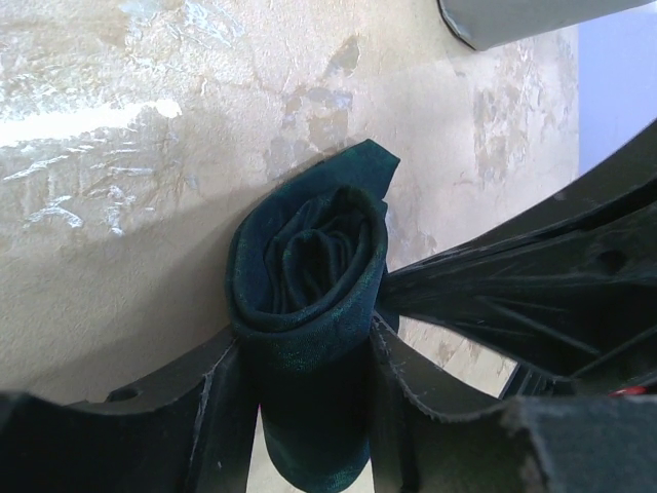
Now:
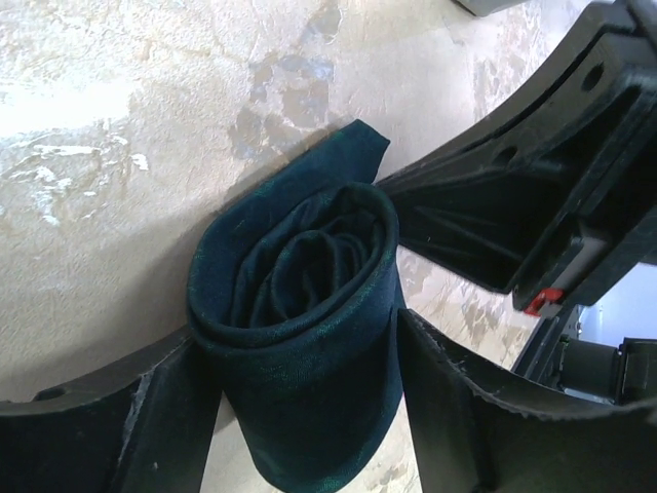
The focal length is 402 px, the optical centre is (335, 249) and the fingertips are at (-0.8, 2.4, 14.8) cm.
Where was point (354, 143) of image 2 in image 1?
[365, 160]
